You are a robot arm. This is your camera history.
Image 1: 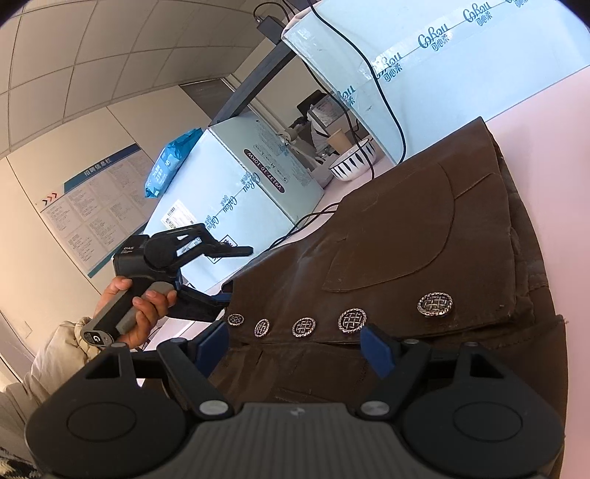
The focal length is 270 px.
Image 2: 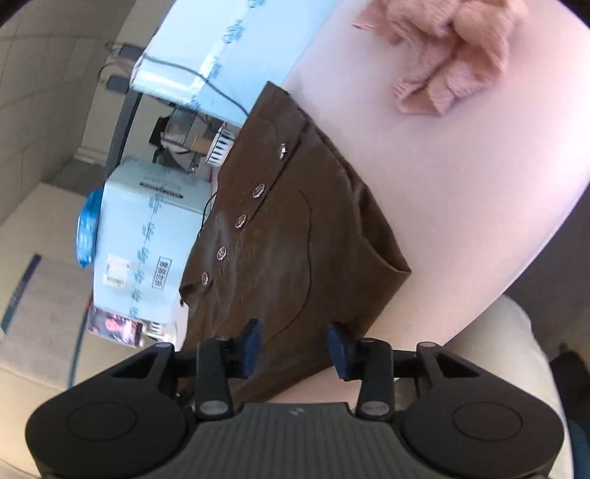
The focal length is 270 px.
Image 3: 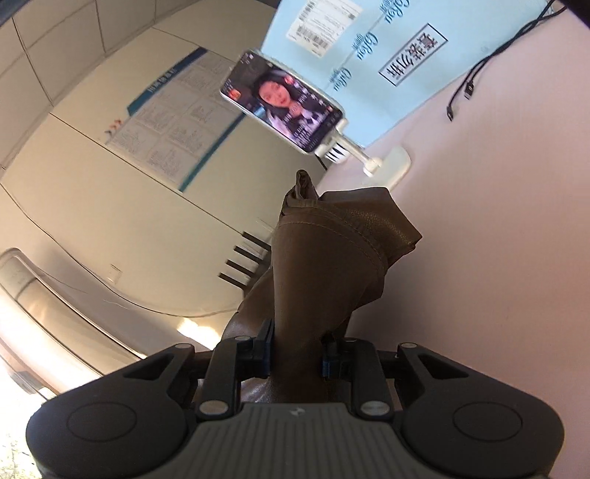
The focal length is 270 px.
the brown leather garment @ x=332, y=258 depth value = 0.1 m
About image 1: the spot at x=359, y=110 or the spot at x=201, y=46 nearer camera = the spot at x=359, y=110
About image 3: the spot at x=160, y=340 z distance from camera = 1.4 m
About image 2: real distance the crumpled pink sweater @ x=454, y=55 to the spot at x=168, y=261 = 0.8 m
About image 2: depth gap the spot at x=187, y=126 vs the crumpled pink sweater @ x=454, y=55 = 2.1 m
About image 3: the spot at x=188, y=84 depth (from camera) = 1.6 m
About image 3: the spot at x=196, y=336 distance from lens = 1.5 m
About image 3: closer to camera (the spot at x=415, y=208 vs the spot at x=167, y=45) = the spot at x=415, y=208
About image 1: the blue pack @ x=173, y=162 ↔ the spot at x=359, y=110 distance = 0.4 m
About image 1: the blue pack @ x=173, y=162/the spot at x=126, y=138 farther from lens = the spot at x=126, y=138
